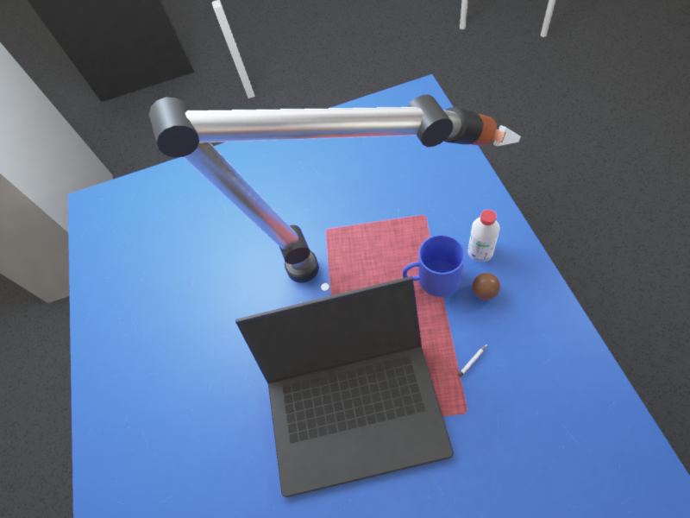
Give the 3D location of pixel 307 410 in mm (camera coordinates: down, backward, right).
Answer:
(295, -943, -73)

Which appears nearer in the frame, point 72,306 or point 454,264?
point 454,264

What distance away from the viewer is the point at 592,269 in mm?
1664

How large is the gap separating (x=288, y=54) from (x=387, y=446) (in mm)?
2107

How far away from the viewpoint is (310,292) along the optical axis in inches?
42.79

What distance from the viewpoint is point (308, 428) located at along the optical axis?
92.6cm

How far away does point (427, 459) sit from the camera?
87.3 centimetres

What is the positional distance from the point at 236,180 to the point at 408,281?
13.31 inches

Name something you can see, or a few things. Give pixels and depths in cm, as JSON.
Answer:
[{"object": "mug", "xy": [440, 261], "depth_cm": 107.6}, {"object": "ball", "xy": [486, 286], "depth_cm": 98.1}, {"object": "bottle", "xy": [484, 236], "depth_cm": 98.3}, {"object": "laptop", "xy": [348, 387], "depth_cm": 95.5}]

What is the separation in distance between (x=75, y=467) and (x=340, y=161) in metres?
0.903

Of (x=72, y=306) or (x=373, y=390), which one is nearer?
(x=373, y=390)

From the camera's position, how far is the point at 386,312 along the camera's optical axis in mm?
895

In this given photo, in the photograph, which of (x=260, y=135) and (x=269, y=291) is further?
(x=269, y=291)

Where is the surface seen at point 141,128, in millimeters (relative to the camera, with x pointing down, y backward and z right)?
(-626, -2317, -972)

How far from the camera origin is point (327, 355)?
94.9 cm

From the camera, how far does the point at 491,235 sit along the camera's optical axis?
38.58 inches

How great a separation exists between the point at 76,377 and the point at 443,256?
846 mm

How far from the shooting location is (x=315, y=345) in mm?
924
